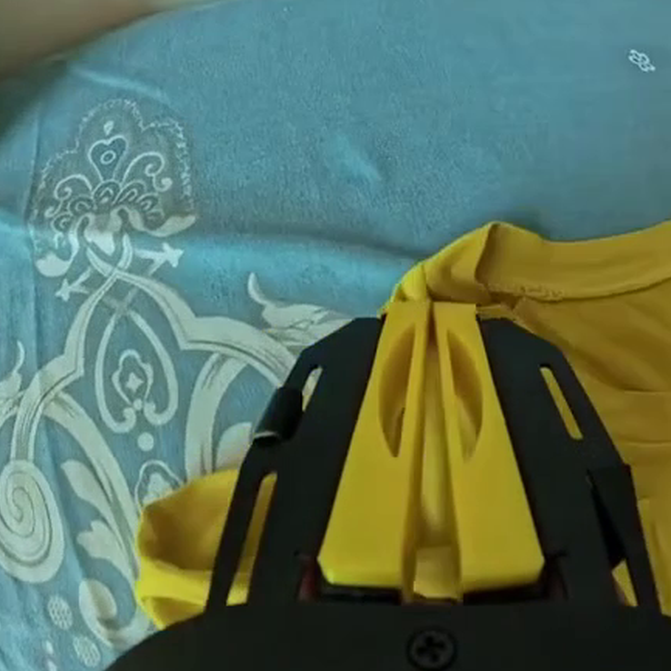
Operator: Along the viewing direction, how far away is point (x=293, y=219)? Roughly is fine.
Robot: 289mm.
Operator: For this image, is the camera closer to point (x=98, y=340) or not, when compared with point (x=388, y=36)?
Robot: Yes.
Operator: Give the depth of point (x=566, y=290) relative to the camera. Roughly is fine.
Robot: 247mm.
